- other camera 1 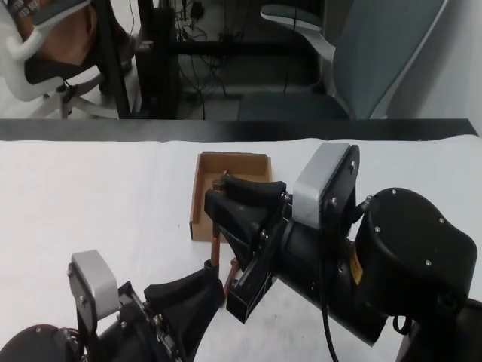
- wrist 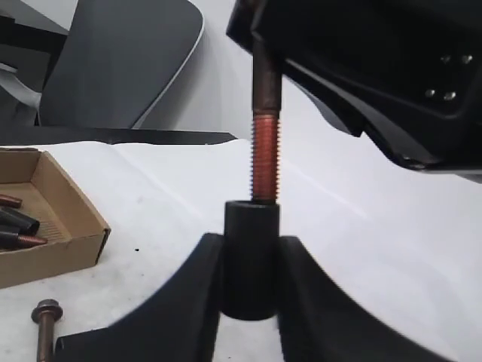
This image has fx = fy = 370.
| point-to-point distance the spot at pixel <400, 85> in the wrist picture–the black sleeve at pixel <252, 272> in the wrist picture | 7.5 cm |
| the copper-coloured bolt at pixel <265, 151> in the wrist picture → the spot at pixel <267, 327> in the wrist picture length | 29.0 cm |
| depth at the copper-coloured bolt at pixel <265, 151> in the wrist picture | 10.9 cm |
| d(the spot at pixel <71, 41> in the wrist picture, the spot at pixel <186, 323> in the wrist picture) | 116.4 cm |
